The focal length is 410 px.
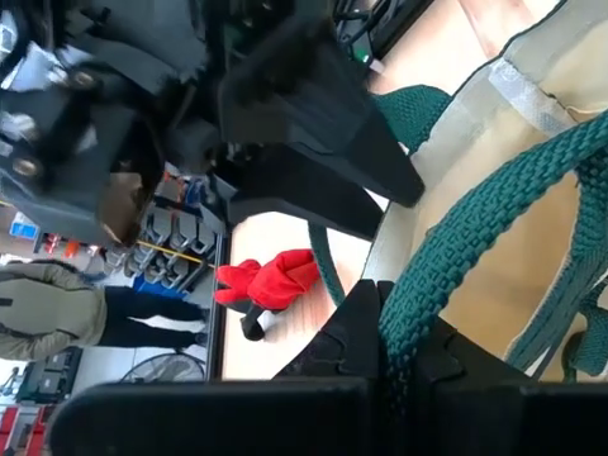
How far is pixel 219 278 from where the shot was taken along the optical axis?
0.534 meters

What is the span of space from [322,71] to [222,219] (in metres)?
0.102

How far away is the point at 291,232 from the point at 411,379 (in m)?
0.498

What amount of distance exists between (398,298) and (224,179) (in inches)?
5.24

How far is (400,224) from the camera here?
149 millimetres

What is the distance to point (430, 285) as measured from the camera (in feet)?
0.252

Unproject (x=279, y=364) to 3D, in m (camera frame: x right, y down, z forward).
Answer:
(-0.028, 0.161, 0.488)

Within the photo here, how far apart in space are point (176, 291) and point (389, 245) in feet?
12.694

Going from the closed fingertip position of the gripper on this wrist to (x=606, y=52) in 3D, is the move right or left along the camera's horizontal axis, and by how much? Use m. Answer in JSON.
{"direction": "right", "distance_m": 0.065}

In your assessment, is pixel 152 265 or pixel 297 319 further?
pixel 152 265

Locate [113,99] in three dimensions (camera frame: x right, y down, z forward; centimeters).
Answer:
(-6.4, -4.3, 14.4)

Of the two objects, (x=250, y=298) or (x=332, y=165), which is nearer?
(x=332, y=165)

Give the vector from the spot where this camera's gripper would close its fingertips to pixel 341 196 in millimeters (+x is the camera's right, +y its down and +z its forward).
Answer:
(-2, -35, 85)

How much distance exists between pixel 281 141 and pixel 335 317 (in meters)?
0.080

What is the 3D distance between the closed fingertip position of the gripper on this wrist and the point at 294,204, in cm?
9.1

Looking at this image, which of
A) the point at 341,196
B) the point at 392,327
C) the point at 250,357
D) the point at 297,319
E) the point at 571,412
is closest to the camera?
the point at 571,412

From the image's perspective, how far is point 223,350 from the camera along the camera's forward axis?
0.642 meters

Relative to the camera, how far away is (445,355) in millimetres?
64

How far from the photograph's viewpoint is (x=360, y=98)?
5.72 inches

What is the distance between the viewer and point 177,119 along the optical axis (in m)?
0.157

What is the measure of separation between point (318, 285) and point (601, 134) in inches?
15.57

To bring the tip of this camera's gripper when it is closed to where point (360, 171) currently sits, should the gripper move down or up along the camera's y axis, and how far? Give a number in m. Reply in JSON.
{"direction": "up", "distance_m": 0.040}

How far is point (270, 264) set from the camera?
18.29 inches

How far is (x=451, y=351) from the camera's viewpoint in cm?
6.5

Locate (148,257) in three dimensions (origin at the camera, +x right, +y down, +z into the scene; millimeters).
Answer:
(-1228, 238, 3378)

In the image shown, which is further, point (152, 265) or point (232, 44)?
point (152, 265)

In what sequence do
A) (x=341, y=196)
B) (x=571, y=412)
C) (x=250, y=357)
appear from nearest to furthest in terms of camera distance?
(x=571, y=412) < (x=341, y=196) < (x=250, y=357)
